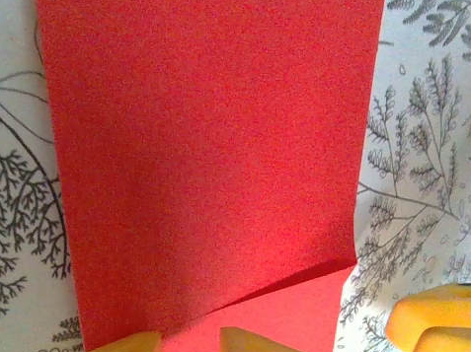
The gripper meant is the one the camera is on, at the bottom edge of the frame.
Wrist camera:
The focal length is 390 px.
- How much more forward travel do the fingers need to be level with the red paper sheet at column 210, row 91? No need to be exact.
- 2 centimetres
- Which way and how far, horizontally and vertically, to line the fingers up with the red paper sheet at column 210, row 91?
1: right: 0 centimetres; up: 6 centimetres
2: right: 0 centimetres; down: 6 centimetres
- 1
